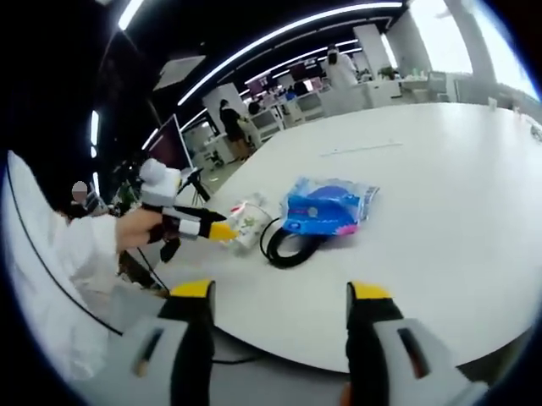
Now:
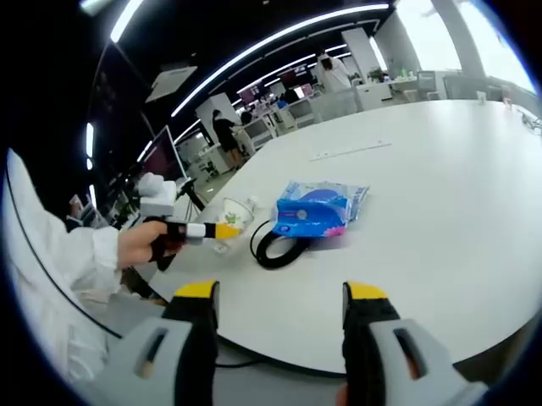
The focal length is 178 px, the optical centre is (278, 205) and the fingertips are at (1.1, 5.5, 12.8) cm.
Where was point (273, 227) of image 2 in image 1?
[283, 223]
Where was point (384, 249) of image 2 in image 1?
[393, 251]
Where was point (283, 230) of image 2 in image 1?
[293, 227]
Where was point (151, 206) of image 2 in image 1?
[151, 195]
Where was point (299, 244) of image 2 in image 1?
[311, 243]
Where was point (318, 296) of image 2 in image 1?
[327, 296]
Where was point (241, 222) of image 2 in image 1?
[249, 218]
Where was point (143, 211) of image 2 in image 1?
[145, 199]
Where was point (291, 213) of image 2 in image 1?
[302, 210]
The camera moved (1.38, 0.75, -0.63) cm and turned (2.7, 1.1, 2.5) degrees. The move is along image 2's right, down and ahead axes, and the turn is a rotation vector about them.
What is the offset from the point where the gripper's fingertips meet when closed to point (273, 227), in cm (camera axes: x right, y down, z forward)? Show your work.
Match in image 1: (283, 223)
Lens distortion: small
With the camera's turn undone = (283, 223) rotated by (-2.7, -1.1, -2.5) degrees = (281, 231)
Parallax in x = 281 - 273 = 8 px, too small to triangulate
Estimated depth ~ 32.2 cm
Right of the camera = (x - centre x) * depth / focal length = (273 - 278) * 32.2 / 178 = -0.9 cm
Down from the camera = (y - centre y) * depth / focal length = (227 - 205) * 32.2 / 178 = 4.0 cm
Offset = (right, down, depth) - fingertips = (-0.9, 4.0, 32.2) - (1.1, 5.5, 12.8) = (-2.0, -1.5, 19.4) cm
Between the fingers? no
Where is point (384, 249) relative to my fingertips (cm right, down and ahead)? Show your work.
Match in image 1: (393, 251)
Lens distortion: too large to triangulate
Estimated depth ~ 23.1 cm
Right of the camera ~ 16.0 cm
Down from the camera ~ 6.7 cm
Offset = (right, down, depth) - fingertips = (16.0, 6.7, 23.1) - (1.1, 5.5, 12.8) = (14.9, 1.2, 10.3) cm
Between the fingers? no
